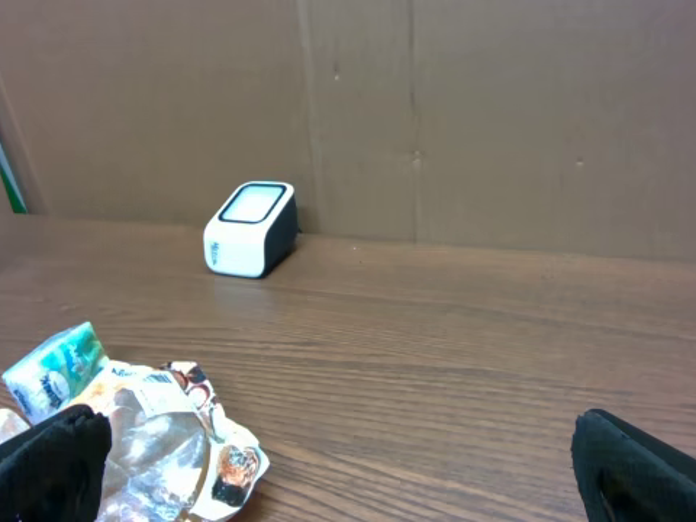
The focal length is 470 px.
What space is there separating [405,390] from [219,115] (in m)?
0.509

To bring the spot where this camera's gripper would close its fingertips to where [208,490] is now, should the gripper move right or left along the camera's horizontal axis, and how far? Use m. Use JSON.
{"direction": "left", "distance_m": 0.083}

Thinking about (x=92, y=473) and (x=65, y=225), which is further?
(x=65, y=225)

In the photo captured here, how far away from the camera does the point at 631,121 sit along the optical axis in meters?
0.507

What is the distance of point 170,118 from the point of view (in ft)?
2.405

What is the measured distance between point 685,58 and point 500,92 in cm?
17.9

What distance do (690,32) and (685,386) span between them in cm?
34.6

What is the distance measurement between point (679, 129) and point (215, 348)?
1.746 ft

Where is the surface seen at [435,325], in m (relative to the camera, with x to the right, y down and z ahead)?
(0.087, 0.064, 0.465)

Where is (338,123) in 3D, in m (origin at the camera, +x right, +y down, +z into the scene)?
(-0.012, -0.184, 0.631)

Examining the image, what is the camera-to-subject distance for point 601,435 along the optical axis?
8.5 cm

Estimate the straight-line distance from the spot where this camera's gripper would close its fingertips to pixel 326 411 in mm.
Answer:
285

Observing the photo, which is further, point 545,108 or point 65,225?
point 65,225

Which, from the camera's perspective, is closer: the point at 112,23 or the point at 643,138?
the point at 643,138

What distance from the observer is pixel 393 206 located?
65.0 cm

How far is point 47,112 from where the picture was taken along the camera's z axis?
32.92 inches

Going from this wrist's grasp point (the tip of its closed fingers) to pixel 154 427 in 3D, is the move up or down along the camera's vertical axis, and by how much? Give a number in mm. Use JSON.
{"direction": "down", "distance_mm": 70}

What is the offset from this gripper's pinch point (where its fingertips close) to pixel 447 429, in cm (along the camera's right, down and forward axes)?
(7.2, 8.8, 24.6)

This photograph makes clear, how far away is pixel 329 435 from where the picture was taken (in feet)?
1.128

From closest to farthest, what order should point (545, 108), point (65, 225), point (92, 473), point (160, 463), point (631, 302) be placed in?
point (92, 473)
point (160, 463)
point (631, 302)
point (545, 108)
point (65, 225)

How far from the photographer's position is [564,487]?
29.0cm

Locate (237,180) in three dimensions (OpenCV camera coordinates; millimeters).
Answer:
(-172, -125, 733)

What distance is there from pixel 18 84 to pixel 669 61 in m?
0.995

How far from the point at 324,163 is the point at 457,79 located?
21.2 centimetres

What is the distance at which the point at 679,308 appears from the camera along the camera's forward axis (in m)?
0.460

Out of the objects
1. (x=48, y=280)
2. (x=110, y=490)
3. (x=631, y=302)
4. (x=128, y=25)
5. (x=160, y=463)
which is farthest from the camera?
(x=128, y=25)

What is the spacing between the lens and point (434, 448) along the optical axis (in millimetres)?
326
